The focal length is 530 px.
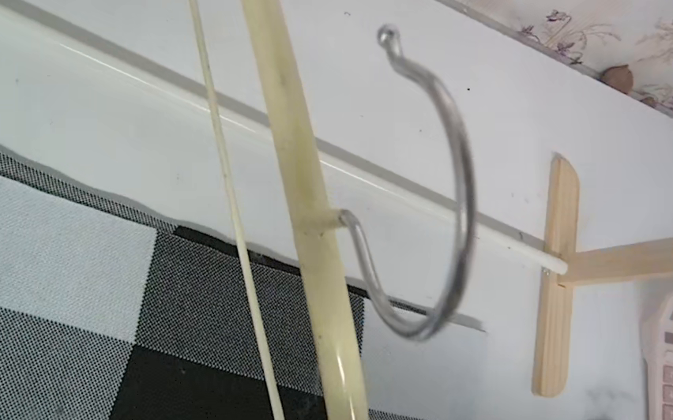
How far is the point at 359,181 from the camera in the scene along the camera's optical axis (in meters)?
0.477

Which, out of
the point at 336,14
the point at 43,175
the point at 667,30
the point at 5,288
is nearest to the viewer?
the point at 5,288

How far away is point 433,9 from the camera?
0.552m

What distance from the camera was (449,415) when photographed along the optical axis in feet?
1.509

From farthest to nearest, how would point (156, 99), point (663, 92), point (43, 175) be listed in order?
point (663, 92), point (156, 99), point (43, 175)

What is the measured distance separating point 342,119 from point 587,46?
0.354 metres

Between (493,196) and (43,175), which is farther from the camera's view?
(493,196)

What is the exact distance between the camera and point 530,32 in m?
0.627

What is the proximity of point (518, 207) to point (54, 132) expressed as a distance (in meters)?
0.425

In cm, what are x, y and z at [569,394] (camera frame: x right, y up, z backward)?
(21.9, -15.9, -52.1)

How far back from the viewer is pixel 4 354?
1.131 feet

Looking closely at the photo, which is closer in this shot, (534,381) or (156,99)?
(156,99)

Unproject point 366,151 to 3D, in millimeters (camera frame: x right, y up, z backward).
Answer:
(27, 53, -487)

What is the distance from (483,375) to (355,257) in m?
0.154

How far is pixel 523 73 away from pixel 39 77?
47.7cm

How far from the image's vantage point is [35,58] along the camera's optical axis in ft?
1.275

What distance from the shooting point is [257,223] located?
433mm

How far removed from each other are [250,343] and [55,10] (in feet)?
0.930

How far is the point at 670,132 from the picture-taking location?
26.17 inches

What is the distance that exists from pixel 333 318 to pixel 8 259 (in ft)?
0.958

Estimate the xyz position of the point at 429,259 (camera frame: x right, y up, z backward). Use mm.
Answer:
(84, -39, -490)

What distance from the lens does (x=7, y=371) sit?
34.4 cm

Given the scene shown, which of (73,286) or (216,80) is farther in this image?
(216,80)
